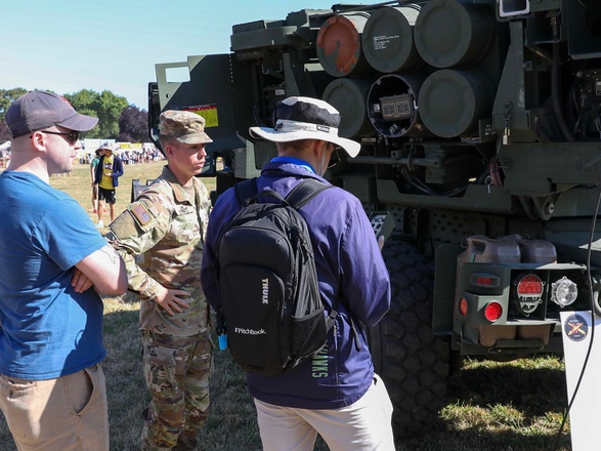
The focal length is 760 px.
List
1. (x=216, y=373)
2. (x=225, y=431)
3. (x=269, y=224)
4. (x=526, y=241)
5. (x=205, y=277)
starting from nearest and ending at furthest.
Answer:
(x=269, y=224)
(x=205, y=277)
(x=526, y=241)
(x=225, y=431)
(x=216, y=373)

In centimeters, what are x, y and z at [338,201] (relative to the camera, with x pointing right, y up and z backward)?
(12, 7, -233)

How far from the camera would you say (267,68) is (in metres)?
5.34

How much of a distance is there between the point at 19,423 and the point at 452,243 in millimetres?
2399

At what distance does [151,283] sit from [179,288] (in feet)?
1.97

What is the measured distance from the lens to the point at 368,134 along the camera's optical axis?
4.26 m

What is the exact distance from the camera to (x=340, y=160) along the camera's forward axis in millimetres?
4730

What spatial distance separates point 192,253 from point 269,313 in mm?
1223

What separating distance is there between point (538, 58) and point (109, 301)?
17.3 feet

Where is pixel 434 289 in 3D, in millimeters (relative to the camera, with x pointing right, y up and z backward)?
(663, -317, -3768)

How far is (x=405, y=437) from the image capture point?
4.08m

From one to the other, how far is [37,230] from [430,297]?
2255 millimetres

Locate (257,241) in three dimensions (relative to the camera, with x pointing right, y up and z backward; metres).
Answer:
(-0.13, -0.05, -2.21)

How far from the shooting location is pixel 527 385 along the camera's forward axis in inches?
200

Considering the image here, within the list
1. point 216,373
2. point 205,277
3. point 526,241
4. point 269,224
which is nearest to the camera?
point 269,224

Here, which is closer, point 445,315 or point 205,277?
point 205,277

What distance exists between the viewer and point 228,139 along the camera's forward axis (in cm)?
580

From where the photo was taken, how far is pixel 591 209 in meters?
4.05

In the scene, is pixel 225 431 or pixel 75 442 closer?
pixel 75 442

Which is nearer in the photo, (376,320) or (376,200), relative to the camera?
(376,320)

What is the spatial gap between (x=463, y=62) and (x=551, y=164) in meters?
0.64

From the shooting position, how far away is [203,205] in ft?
11.5

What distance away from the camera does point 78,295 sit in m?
2.40
